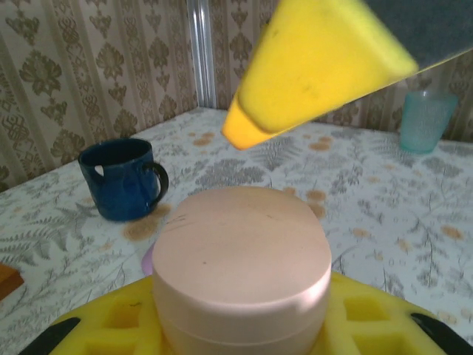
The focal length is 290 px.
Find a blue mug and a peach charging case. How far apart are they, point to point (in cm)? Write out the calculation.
Blue mug: at (124, 180), depth ≈ 34.2 cm
Peach charging case: at (240, 259), depth ≈ 5.8 cm
Gap in the image plane ≈ 13.7 cm
Depth gap = 34.2 - 5.8 = 28.4 cm
Distance = √(gap in the image plane² + depth gap²) = √(13.7² + 28.4²) = 31.5 cm
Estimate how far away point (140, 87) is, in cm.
66.9
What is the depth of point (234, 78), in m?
0.80
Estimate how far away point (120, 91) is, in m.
0.63
